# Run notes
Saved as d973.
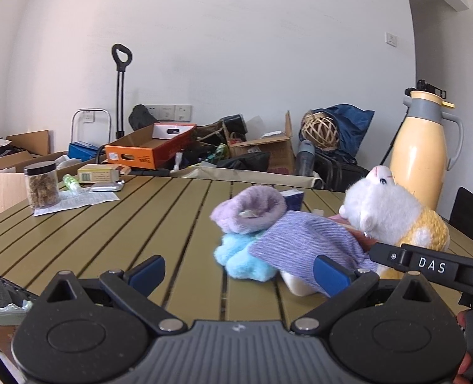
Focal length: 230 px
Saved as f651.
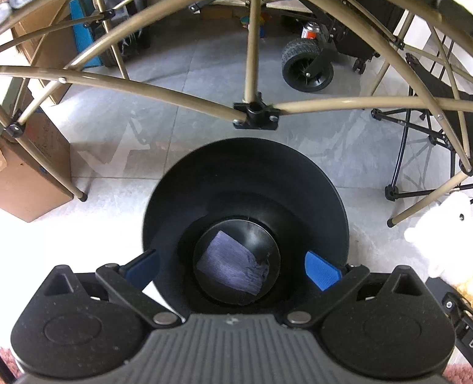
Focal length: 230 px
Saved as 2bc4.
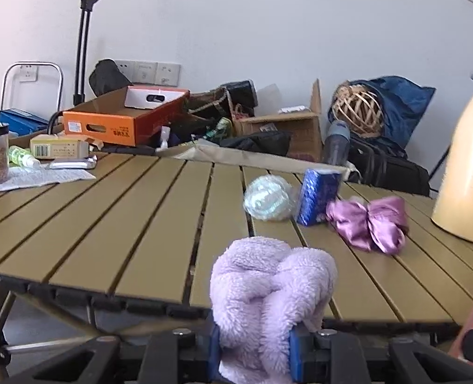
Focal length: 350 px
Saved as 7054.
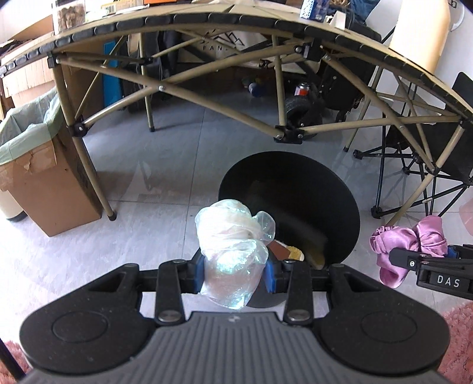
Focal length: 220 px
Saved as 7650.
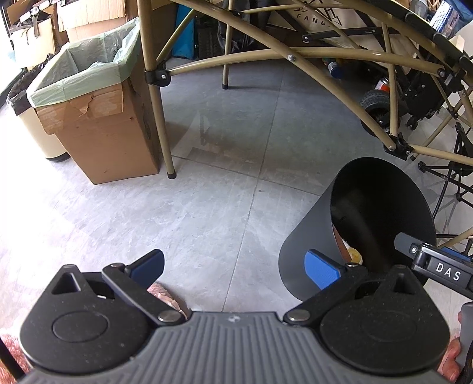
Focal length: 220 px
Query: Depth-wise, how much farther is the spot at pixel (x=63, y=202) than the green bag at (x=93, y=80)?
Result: 9.2 inches
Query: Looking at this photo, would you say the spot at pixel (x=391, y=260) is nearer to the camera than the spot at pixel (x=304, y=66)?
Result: No
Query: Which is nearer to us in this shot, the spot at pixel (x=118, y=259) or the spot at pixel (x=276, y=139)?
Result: The spot at pixel (x=118, y=259)
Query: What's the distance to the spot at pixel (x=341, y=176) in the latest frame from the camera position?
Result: 11.7 inches
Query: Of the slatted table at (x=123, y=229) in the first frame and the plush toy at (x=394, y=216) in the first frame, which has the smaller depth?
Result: The plush toy
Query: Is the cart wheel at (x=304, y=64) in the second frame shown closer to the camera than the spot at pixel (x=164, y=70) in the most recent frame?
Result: No
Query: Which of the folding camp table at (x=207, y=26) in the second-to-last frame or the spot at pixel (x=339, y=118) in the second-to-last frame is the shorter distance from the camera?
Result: The folding camp table at (x=207, y=26) in the second-to-last frame
